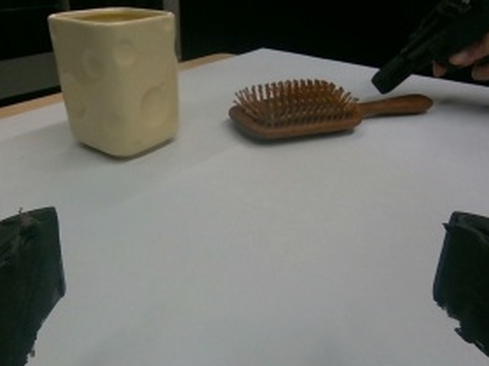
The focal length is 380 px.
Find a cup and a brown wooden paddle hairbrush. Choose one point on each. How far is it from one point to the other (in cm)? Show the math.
Cup: pixel (110, 40), depth ≈ 27.2 cm
Brown wooden paddle hairbrush: pixel (290, 108), depth ≈ 36.7 cm
Gap across the image ≈ 15.1 cm
Depth gap = 36.7 - 27.2 = 9.5 cm
Total distance = √(gap across the image² + depth gap²) = √(15.1² + 9.5²) = 17.8 cm
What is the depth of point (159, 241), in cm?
24.2
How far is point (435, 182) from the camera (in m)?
0.307
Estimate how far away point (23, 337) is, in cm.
7.5
